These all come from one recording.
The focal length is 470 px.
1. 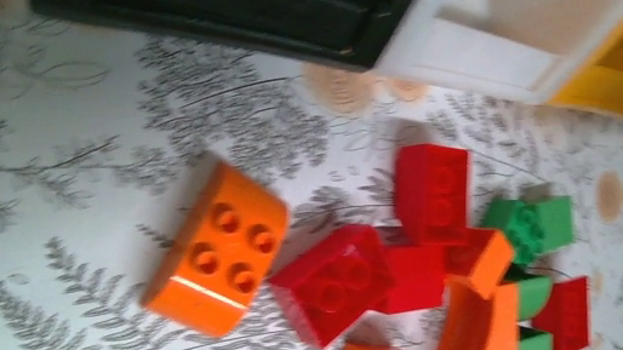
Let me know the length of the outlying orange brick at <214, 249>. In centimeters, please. 5.9
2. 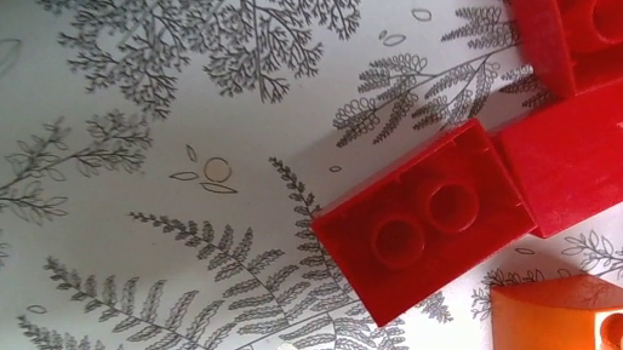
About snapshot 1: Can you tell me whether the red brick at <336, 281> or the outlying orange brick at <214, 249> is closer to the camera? outlying orange brick
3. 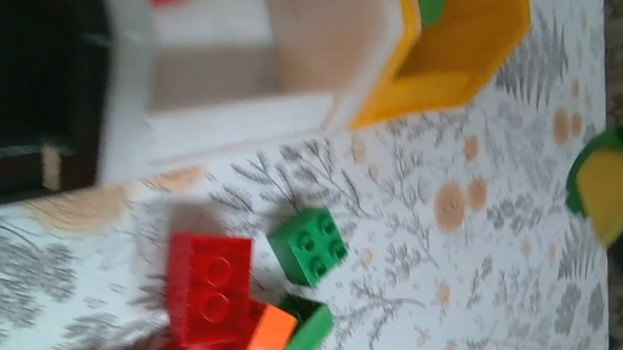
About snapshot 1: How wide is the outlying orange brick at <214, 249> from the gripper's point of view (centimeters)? 3.6
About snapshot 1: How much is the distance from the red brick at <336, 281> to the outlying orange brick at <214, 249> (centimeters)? 5.5
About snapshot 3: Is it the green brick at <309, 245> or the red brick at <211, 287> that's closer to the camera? red brick
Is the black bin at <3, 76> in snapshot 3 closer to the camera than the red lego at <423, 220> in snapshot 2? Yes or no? no
